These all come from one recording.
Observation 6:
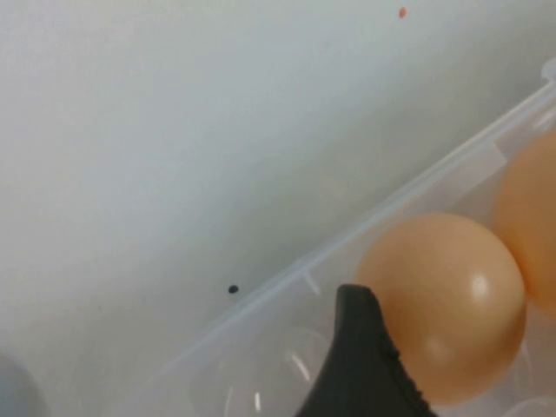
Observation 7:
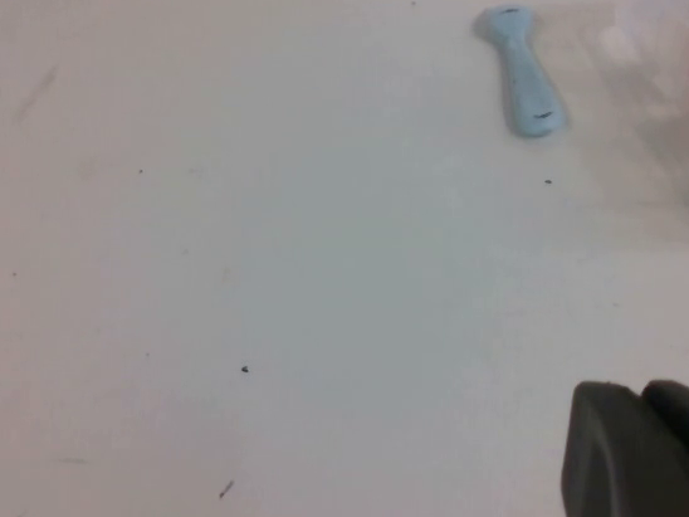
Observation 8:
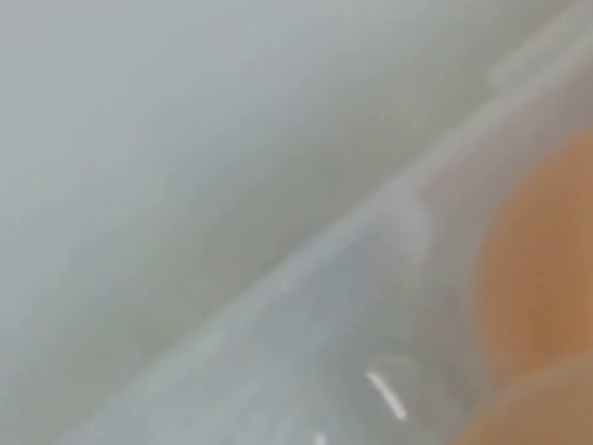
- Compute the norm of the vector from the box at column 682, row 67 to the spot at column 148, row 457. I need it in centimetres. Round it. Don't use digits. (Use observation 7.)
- Thirty-two centimetres
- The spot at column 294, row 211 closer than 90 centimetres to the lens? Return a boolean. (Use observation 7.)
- True
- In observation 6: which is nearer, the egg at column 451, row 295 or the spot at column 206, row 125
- The egg at column 451, row 295
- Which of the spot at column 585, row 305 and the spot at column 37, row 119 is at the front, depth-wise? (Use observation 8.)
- The spot at column 585, row 305
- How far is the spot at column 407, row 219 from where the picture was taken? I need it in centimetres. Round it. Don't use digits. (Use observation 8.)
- Twenty-five centimetres
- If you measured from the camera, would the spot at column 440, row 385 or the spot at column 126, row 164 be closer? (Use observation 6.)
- The spot at column 440, row 385
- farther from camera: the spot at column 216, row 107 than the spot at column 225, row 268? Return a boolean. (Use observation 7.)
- True
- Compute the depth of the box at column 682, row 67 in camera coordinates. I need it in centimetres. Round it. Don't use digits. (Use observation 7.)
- Thirty-nine centimetres
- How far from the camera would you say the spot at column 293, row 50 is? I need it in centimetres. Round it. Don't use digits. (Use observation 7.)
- Forty-eight centimetres
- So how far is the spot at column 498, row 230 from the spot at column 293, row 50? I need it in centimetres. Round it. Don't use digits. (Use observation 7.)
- Twenty-one centimetres
